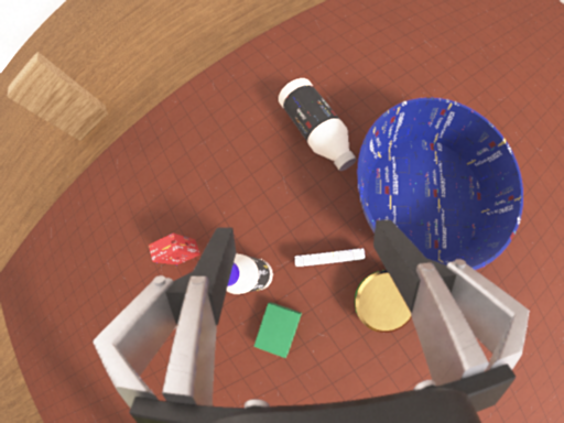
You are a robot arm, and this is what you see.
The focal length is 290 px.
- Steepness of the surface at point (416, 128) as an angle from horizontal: 77 degrees
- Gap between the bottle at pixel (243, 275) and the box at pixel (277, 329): 0.9 inches
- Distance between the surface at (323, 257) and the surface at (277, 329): 4.8 inches
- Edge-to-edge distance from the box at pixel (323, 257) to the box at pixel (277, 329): 2.5 inches
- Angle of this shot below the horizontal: 73 degrees
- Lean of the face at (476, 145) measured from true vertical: 11 degrees
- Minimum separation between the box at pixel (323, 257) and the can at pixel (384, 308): 1.0 inches
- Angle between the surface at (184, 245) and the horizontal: 90 degrees
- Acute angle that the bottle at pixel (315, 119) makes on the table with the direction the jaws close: 63 degrees
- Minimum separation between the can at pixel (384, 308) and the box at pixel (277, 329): 3.0 inches
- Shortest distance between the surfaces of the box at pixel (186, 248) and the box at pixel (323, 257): 6.2 inches
